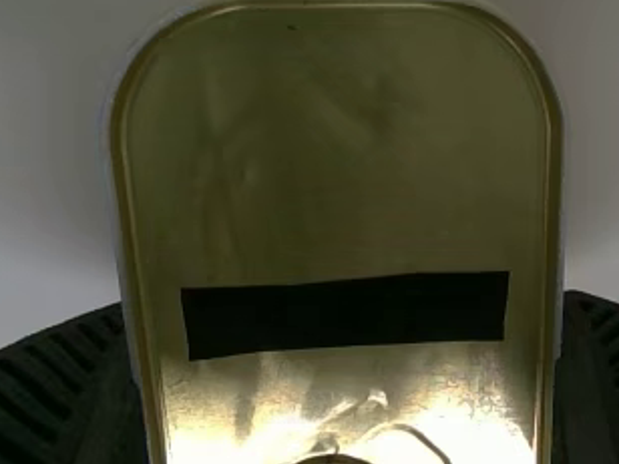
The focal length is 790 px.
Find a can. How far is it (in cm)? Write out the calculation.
Position in the image: (332, 157)
Edges: (131, 341), (553, 341)
Apparent span = 553 - 131 = 422 px
Actual span ≈ 5.4 cm
Distance from the camera = focal length × actual span / apparent span = 790 × 5.4 / 422 = 10.1 cm
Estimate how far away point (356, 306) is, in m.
0.101
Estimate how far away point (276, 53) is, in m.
0.093
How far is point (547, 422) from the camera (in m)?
0.107
